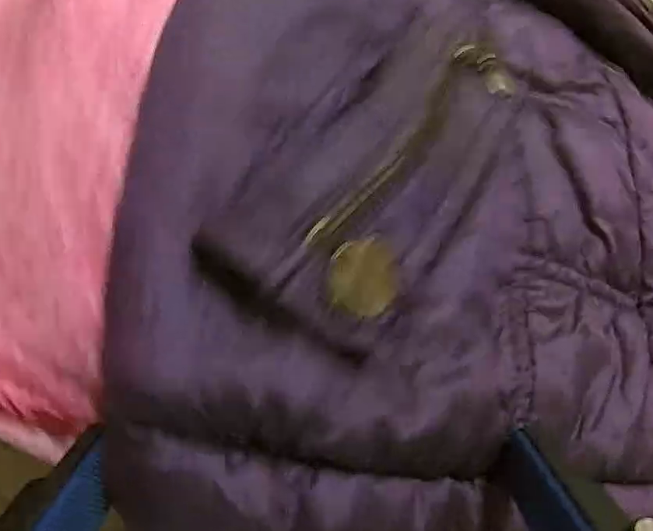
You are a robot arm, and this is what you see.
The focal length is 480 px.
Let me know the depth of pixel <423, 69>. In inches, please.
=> Approx. 4.9 inches.
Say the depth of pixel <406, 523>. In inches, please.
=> Approx. 3.3 inches.
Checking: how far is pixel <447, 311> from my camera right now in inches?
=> Approx. 3.9 inches.
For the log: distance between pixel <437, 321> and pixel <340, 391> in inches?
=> Approx. 1.1 inches.
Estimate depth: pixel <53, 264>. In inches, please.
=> Approx. 3.1 inches.
